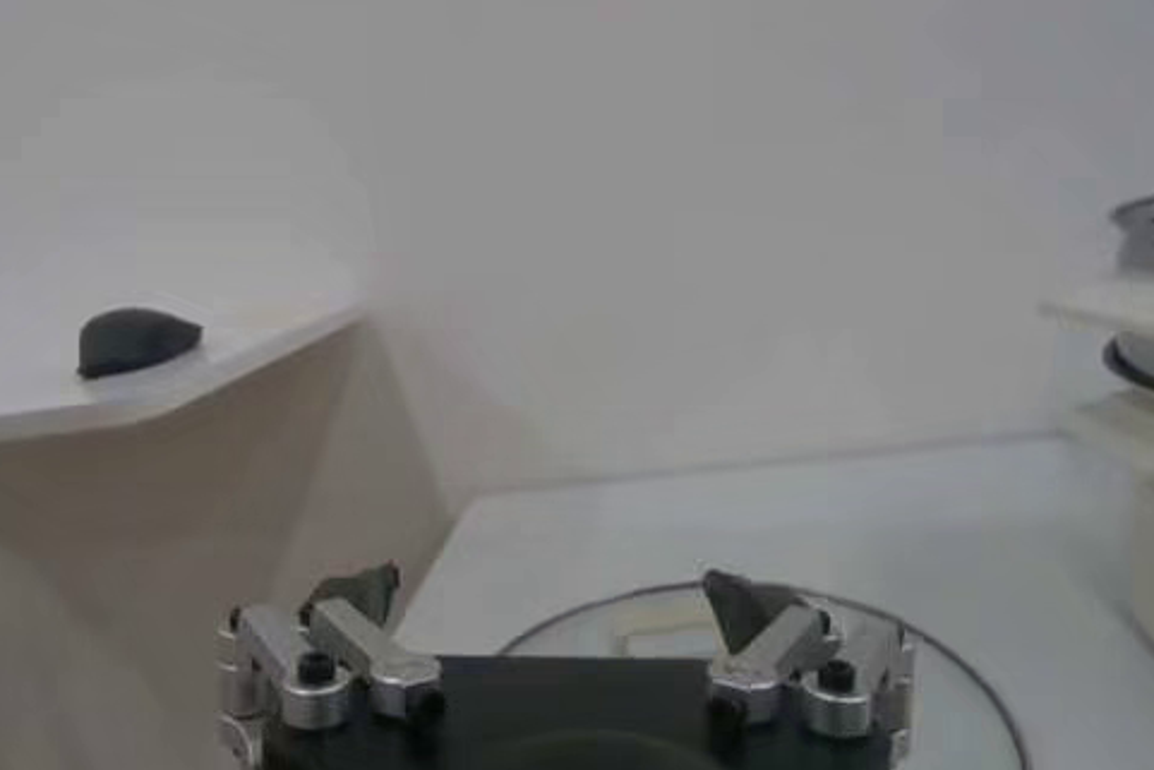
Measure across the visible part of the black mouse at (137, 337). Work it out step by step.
Physical size ≈ 8.2 cm
Edges: (80, 349), (197, 325)
Size in pixels = √((197 - 80)² + (349 - 325)²) = 119 px
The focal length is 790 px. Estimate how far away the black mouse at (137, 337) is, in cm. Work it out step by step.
Depth = focal length × physical size / size in pixels = 790 × 8.2 / 119 = 54.4 cm
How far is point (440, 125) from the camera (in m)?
0.692
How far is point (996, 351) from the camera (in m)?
0.686
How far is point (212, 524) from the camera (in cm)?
85.0
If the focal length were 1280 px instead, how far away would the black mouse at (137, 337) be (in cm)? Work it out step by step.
Depth = focal length × physical size / size in pixels = 1280 × 8.2 / 119 = 88.2 cm
